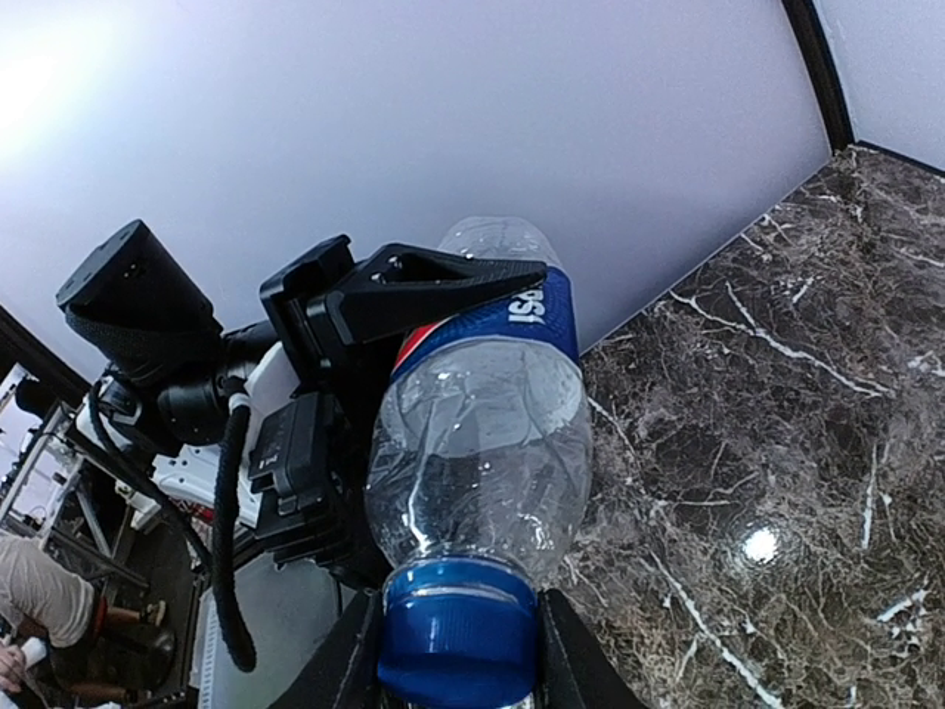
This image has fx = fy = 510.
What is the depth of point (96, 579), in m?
2.45
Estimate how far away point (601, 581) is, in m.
0.39
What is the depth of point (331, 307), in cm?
17.7
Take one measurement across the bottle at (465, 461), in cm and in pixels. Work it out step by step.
Physical size ≈ 5.8 cm
Opposite edges: (374, 448), (590, 480)
Size in pixels = sqrt((590 - 374)^2 + (480 - 448)^2) = 218 px
